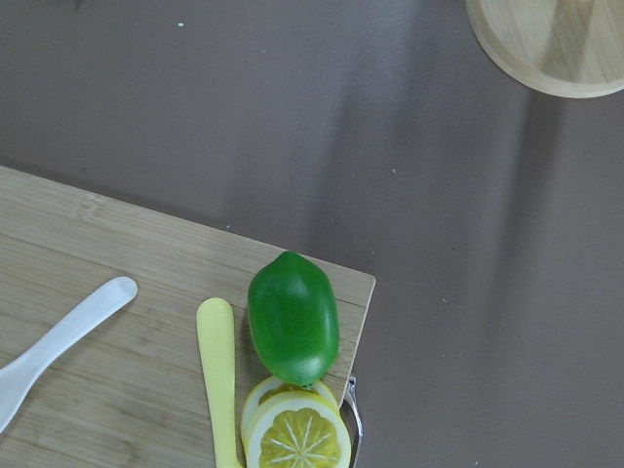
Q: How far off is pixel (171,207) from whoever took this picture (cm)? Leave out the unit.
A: 30.2
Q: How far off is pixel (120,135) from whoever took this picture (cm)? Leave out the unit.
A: 30.9
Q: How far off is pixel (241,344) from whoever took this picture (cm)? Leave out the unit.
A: 27.3
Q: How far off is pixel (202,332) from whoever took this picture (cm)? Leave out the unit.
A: 26.8
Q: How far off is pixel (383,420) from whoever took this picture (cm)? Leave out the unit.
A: 28.5
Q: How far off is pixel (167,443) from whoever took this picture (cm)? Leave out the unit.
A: 26.6
